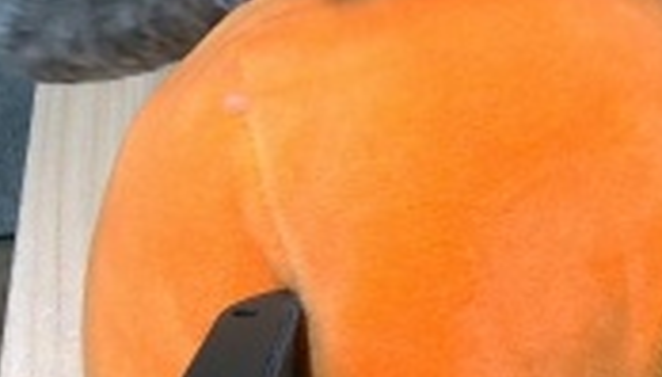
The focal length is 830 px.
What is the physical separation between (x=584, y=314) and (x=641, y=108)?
0.025 m

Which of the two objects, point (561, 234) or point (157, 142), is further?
point (157, 142)

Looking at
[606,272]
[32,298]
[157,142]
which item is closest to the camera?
[606,272]

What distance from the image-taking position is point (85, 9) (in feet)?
0.566

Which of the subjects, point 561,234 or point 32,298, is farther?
point 32,298

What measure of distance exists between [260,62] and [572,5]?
0.037 m

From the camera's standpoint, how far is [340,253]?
8.5 centimetres

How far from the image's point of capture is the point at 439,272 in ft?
0.269

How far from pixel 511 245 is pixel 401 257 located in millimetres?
11

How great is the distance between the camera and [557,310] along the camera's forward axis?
80 mm

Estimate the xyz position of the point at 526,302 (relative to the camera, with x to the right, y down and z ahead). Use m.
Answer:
(0.020, 0.011, 0.081)

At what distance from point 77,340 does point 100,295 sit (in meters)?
0.108

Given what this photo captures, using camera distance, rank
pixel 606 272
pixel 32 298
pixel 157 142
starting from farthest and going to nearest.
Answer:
pixel 32 298
pixel 157 142
pixel 606 272

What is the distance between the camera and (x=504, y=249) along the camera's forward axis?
8.3cm

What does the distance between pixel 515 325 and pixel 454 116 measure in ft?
0.076

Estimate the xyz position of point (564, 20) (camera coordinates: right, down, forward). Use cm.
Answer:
(2.6, -1.9, 9.4)

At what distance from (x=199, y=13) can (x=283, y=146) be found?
0.270ft

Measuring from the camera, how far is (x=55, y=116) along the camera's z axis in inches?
10.51

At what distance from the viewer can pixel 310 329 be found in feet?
0.278

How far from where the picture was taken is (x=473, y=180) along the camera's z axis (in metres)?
0.085

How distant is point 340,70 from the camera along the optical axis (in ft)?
0.312

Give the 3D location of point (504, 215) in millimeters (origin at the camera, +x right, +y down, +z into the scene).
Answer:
(18, 3, 84)
